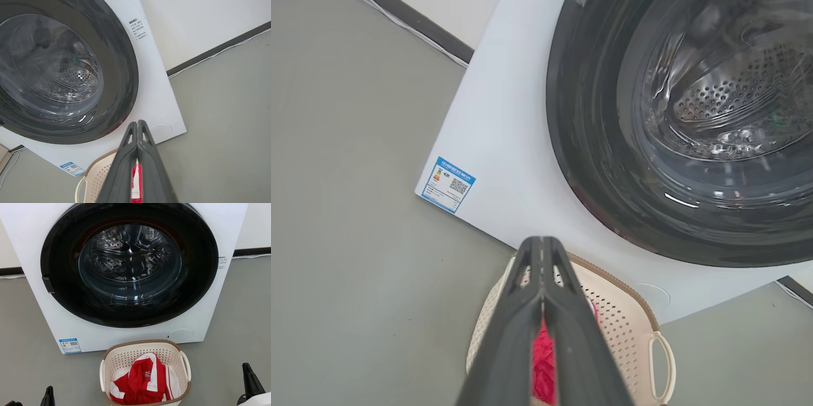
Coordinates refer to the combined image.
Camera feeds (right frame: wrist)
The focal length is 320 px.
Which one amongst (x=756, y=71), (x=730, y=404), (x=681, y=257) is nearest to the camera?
(x=756, y=71)

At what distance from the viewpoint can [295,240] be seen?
46.1cm

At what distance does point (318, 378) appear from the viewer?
38.0 cm

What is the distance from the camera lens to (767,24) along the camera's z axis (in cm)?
33.2

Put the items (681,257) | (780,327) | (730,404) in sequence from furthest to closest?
(780,327), (730,404), (681,257)

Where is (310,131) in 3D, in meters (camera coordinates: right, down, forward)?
(-0.420, -0.129, 0.578)

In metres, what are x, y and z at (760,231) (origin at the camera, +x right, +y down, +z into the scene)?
(0.317, 0.041, 0.449)

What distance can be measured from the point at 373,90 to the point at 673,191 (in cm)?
67.2

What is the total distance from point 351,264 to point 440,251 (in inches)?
5.65

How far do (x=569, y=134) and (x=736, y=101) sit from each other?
8.52 inches

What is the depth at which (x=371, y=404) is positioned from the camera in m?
0.393

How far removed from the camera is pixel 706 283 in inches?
22.56

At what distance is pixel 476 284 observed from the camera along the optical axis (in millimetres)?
576

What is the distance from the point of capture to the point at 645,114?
398mm

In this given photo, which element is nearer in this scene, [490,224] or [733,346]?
[490,224]

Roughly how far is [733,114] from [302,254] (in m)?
0.631

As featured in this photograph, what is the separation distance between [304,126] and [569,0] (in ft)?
1.715

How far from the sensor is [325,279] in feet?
1.480

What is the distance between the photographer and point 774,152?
0.430 meters

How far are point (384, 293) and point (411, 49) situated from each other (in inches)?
26.28

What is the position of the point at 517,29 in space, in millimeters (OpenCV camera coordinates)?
(-29, -205, 384)

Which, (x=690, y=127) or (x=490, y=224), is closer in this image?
(x=690, y=127)

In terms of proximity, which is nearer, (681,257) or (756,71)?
(756,71)
